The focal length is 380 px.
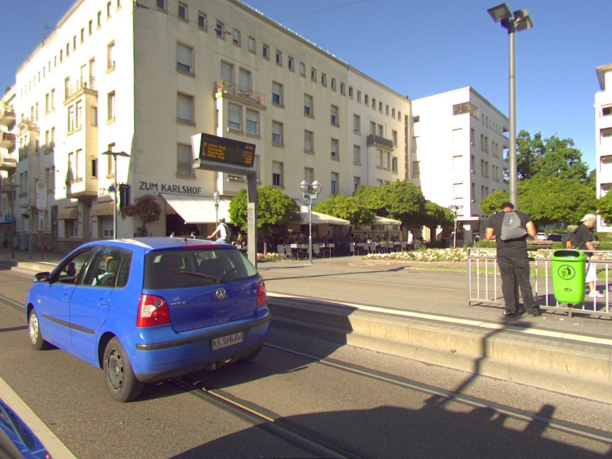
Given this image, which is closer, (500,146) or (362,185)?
(362,185)

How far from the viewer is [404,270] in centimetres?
1497

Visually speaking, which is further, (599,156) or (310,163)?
(599,156)

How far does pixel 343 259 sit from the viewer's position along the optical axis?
2238cm

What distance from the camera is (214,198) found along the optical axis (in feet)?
88.3

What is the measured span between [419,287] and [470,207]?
131 feet

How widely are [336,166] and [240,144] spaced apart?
1143 inches

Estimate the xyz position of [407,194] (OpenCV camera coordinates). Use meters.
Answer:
(8.76, -2.90, 32.71)

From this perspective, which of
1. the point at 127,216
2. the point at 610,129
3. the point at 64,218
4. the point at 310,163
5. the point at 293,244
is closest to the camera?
the point at 127,216

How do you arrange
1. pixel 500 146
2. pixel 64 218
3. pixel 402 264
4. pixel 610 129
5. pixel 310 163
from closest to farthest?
pixel 402 264 < pixel 64 218 < pixel 310 163 < pixel 610 129 < pixel 500 146

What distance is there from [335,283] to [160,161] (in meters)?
18.3

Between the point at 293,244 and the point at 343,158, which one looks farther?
the point at 343,158

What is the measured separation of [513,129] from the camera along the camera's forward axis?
5.87 metres

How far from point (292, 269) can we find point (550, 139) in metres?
80.7

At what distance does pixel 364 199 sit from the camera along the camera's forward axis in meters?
35.9

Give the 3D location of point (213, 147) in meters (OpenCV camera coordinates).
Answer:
(-2.18, -1.89, 9.05)

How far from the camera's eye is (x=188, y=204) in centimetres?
2439

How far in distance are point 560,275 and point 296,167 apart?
96.1ft

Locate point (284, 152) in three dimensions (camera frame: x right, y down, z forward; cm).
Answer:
(-185, -636, 3245)

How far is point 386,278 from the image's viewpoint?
11665 millimetres

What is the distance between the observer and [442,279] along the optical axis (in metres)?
11.5

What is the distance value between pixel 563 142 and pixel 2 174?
8757cm

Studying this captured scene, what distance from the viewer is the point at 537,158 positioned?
223ft
